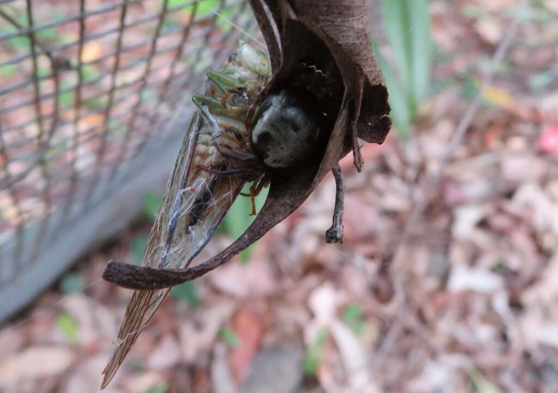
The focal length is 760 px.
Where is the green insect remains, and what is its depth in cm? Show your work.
Location: (218, 171)
Opposite edges: (101, 386), (269, 60)
Size in pixels = sqrt((269 - 101)^2 + (386 - 60)^2) = 367 px
Physical size ≈ 4.5 cm
Distance = focal length * physical size / size in pixels = 760 * 4.5 / 367 = 9.3 cm
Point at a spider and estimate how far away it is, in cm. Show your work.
Location: (273, 142)
Opposite edges: (239, 176), (308, 103)
Size in pixels = sqrt((308 - 239)^2 + (176 - 103)^2) = 100 px
Physical size ≈ 1.2 cm
Distance = focal length * physical size / size in pixels = 760 * 1.2 / 100 = 9.1 cm
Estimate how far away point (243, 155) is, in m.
0.095
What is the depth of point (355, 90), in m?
0.079
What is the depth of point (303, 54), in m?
0.085
